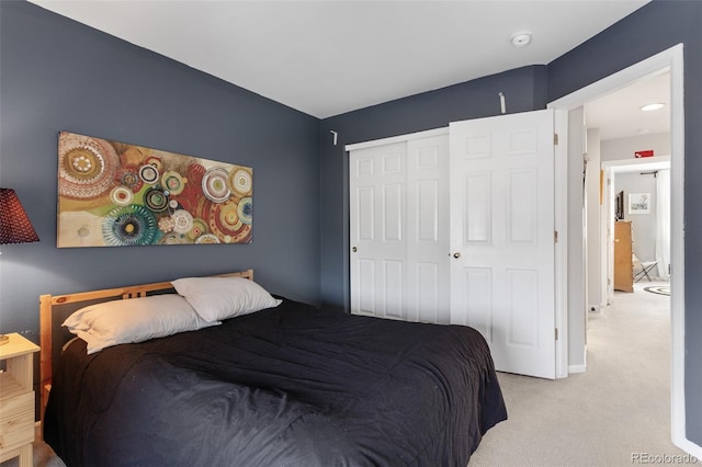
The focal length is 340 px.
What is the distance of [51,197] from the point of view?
6.60 feet

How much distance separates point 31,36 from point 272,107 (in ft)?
5.96

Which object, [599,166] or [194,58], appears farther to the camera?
[599,166]

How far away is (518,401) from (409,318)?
1.28 m

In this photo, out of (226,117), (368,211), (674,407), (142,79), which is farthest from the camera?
(368,211)

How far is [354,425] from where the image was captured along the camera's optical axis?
1053mm

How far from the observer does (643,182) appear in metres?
7.45

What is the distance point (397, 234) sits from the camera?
3.56 m

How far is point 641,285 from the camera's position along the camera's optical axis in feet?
22.4

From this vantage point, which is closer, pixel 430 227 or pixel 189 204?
pixel 189 204

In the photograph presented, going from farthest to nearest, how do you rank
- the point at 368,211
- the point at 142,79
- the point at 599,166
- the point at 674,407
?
the point at 599,166 > the point at 368,211 > the point at 142,79 > the point at 674,407

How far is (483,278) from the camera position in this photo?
2.91 meters

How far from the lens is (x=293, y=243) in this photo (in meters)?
3.70

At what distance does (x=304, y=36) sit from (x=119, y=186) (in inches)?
63.6

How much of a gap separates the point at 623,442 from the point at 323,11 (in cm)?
305

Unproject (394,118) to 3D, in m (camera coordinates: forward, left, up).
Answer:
(3.53, -0.45, 1.19)

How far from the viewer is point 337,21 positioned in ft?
7.11

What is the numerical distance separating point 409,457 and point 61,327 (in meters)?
2.18

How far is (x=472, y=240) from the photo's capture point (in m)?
2.95

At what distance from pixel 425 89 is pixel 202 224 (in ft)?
7.75

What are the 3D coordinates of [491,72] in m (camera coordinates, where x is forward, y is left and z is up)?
(2.90, -1.20, 1.37)

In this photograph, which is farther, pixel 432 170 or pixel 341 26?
pixel 432 170

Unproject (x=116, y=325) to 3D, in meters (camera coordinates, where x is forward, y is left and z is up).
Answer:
(1.81, 1.24, -0.49)
